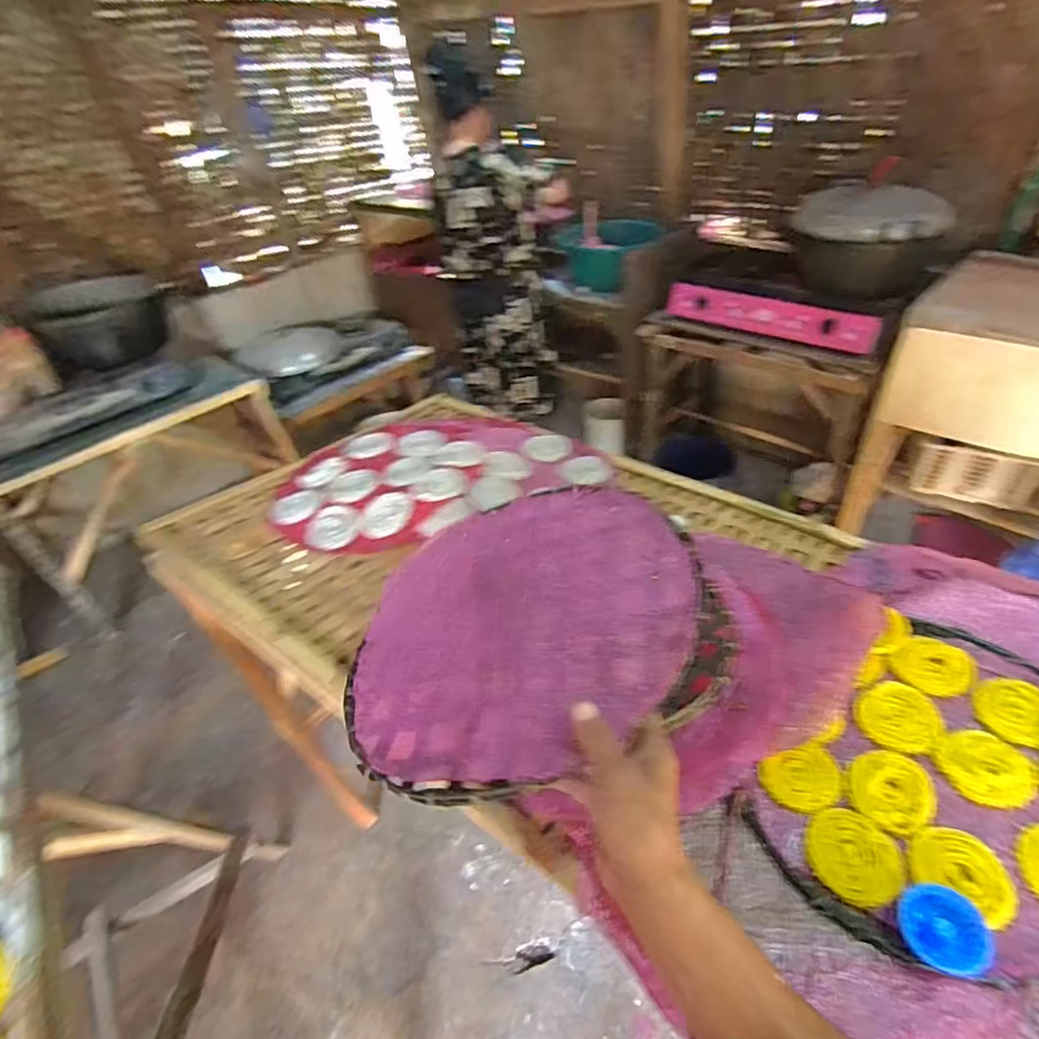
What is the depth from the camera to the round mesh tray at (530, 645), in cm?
54.0
